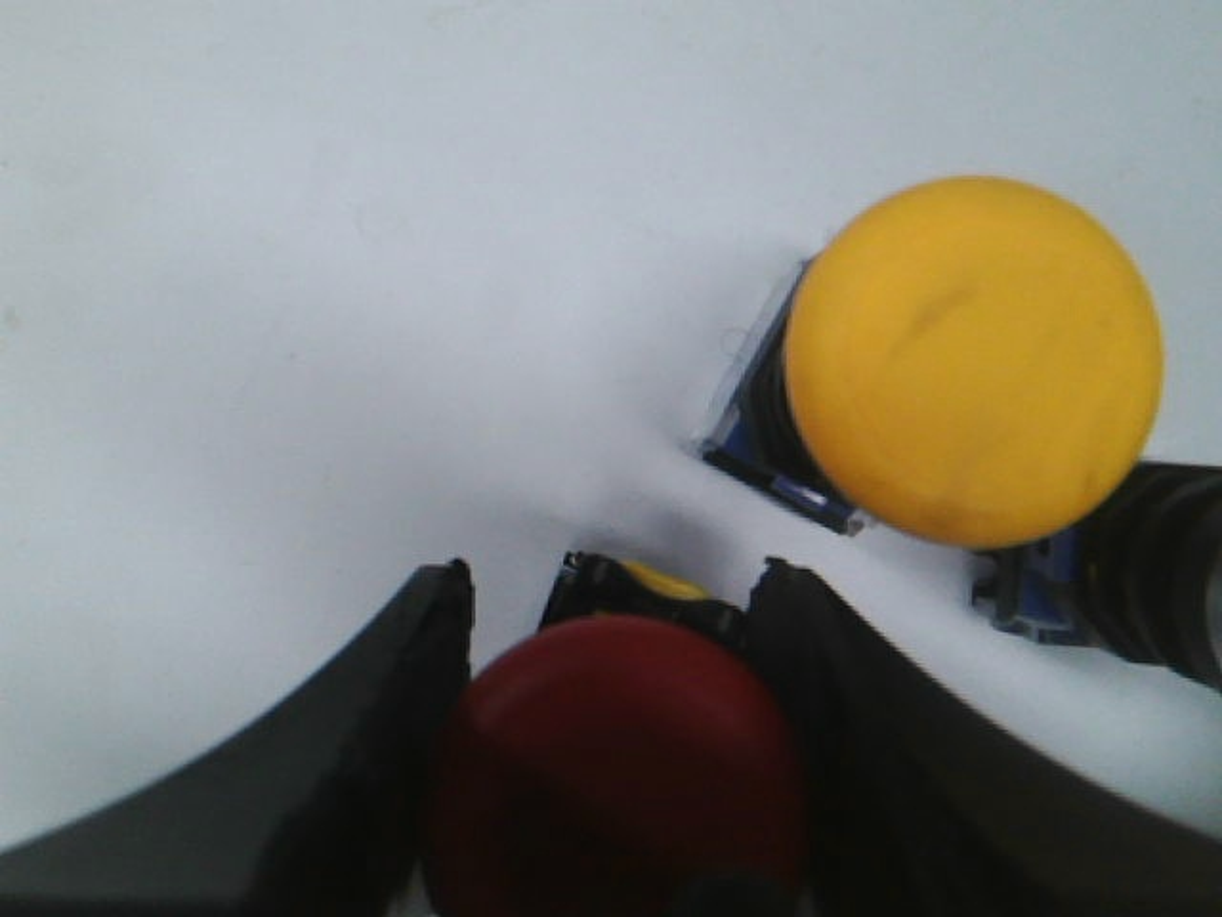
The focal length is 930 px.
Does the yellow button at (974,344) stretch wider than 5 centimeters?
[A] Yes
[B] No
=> B
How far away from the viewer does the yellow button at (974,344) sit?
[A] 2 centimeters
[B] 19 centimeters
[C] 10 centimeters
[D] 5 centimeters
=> C
